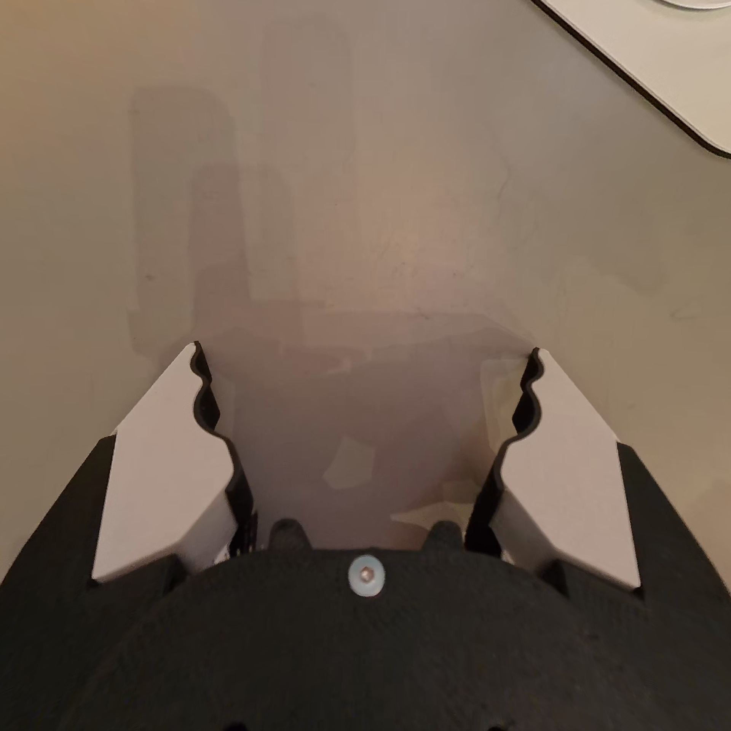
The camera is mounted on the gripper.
Query: Under 20 centimetres from the camera, pixel (267, 463)?
Result: Yes
Query: I'd like the distance from the camera to pixel (240, 31). Tell me briefly.
Result: Roughly 17.0 centimetres from the viewpoint.
Query: Between pixel (429, 326) and pixel (124, 490), which is nearer the lens? Answer in a sentence.
Result: That would be pixel (124, 490).
Query: What is the distance between the camera and pixel (214, 4)? Tell me briefly.
Result: 17.2 centimetres, roughly.
